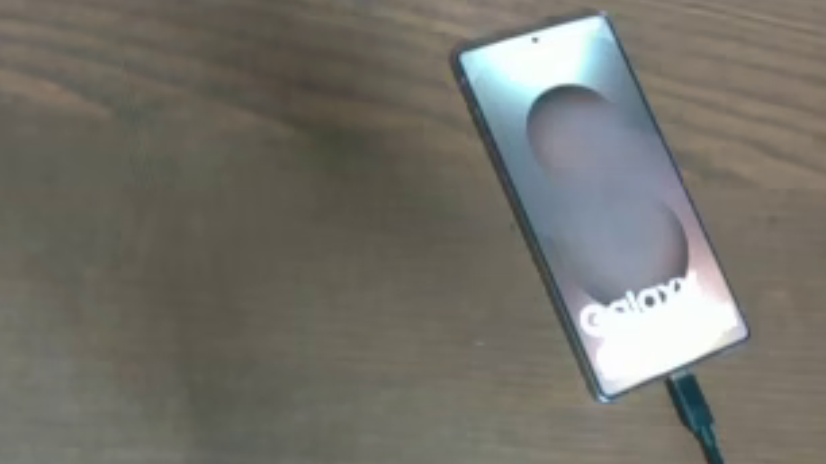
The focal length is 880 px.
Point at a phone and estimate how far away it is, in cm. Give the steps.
Location: (643, 300)
Opposite edges: (526, 30), (674, 371)
Apparent size = sqrt((674 - 526)^2 + (371 - 30)^2) = 372 px
Real size ≈ 16.1 cm
Depth = focal length * real size / apparent size = 880 * 16.1 / 372 = 38.1 cm
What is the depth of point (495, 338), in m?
0.357
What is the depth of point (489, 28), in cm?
38.8
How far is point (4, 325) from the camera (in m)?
0.310
